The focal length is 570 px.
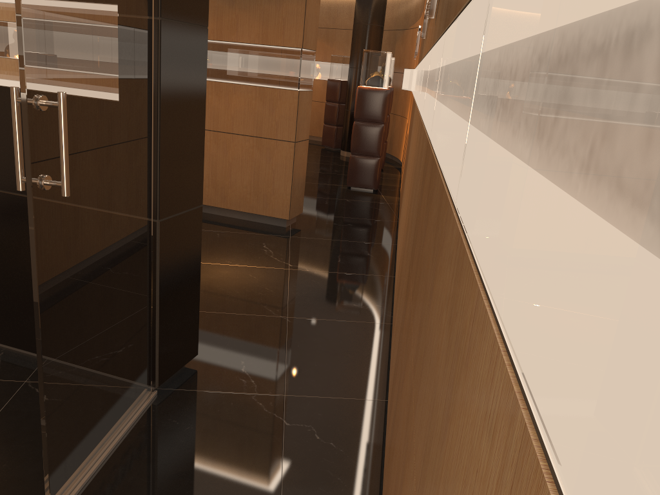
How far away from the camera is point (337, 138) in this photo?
41.4 ft

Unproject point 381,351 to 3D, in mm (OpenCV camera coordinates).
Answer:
(331, 663, 3642)

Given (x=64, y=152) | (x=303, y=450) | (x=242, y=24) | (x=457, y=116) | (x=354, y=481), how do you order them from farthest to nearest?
(x=242, y=24) > (x=303, y=450) > (x=354, y=481) > (x=64, y=152) > (x=457, y=116)

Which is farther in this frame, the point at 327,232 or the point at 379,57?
the point at 379,57

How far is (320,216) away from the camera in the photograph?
6852 millimetres

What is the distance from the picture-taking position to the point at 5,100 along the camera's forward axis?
8.98ft

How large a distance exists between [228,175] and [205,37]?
3531 mm

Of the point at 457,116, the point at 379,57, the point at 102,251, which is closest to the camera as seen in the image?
the point at 457,116

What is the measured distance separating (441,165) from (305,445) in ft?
5.44

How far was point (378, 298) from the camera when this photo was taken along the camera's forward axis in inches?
177

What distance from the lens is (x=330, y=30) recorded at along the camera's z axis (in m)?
13.2

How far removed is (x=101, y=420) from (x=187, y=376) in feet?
2.50

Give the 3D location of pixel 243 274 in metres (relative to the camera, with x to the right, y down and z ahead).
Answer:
(-0.71, 0.23, 4.71)

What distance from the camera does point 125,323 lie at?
2.50m

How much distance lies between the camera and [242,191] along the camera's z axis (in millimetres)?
6221

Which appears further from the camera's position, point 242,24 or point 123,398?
point 242,24

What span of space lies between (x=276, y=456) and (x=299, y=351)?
3.31 ft

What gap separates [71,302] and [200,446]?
0.95 meters

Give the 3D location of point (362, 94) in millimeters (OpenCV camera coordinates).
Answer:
(466, -2191, 8183)

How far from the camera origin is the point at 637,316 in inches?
10.5

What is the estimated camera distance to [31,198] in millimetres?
1740

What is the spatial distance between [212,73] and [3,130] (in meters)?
3.46

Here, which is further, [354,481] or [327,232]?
[327,232]
